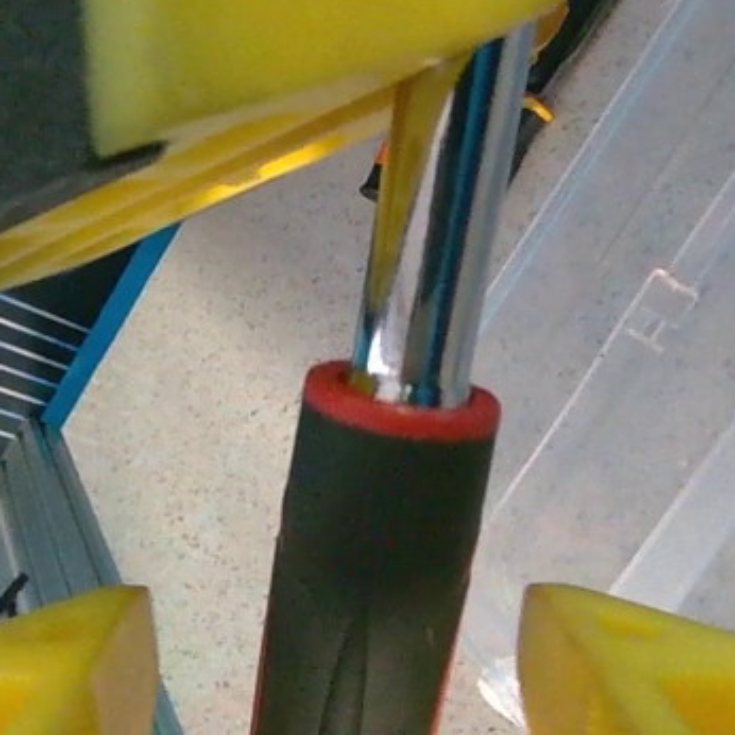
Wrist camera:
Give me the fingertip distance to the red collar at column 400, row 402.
It's 3.6cm.

